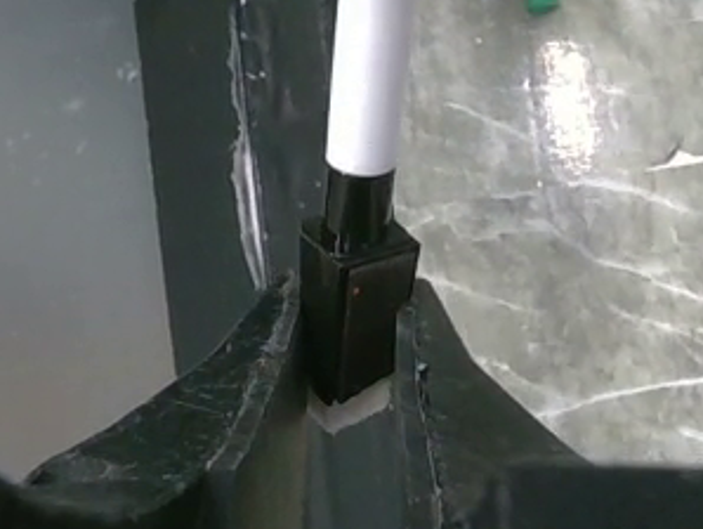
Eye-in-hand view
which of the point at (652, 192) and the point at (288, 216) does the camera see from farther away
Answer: the point at (288, 216)
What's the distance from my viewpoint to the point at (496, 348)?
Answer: Close to 14.7 inches.
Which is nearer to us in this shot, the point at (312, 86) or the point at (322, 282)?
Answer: The point at (322, 282) sits closer.
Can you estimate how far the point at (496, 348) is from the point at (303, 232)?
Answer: Roughly 10.1 inches in a straight line.
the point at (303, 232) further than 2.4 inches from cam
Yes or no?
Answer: yes
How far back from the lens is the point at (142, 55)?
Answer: I'd estimate 17.5 inches.
